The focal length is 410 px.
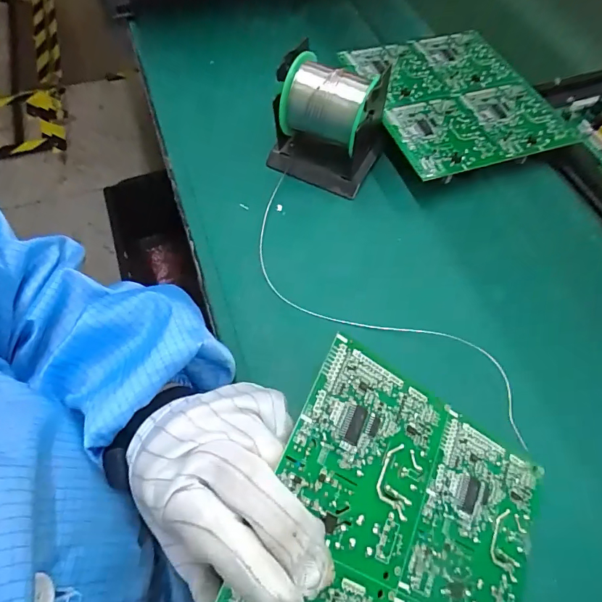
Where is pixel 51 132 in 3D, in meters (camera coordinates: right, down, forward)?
(-0.895, -0.604, 1.486)

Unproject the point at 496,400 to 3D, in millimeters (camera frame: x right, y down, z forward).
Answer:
(142, 72, 301)

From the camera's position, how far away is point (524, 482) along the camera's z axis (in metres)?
0.251

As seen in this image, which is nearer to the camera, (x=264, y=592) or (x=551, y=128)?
(x=264, y=592)

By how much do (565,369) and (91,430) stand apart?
0.330m

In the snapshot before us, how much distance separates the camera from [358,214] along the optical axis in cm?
37.0

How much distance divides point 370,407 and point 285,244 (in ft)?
0.601

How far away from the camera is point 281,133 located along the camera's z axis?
38.0 cm

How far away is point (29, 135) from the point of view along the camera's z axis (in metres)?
1.498

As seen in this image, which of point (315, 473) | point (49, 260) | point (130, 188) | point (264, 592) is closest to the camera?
point (264, 592)

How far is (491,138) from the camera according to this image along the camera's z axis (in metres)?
0.387

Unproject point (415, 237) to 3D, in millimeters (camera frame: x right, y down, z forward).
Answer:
(97, -54, 353)

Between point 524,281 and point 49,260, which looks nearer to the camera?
point 49,260

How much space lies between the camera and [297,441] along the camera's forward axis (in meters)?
0.193

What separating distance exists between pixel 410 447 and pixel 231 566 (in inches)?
4.27

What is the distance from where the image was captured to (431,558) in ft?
0.694

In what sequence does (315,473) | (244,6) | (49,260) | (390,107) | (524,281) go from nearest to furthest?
(315,473) < (49,260) < (524,281) < (390,107) < (244,6)

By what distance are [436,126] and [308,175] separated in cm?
13.0

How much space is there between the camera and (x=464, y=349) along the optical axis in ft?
0.995

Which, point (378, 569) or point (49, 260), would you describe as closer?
point (378, 569)

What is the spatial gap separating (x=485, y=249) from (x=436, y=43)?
28.1 centimetres

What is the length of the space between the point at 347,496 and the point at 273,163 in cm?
30.5

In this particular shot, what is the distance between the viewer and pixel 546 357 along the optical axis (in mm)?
317
